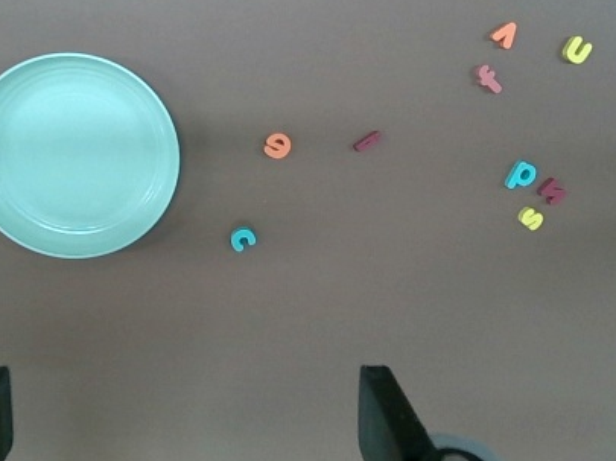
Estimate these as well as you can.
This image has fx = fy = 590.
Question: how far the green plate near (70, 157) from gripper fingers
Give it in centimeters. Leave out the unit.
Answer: 43.4

